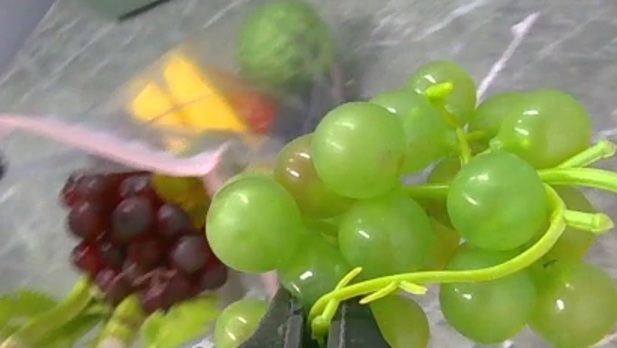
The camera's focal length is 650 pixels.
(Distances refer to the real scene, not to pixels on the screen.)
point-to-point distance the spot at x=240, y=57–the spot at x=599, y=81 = 0.25 m
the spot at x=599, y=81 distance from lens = 0.42 m
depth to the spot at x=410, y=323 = 0.13 m
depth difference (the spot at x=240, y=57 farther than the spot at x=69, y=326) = 0.12 m
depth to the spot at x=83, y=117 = 0.65 m
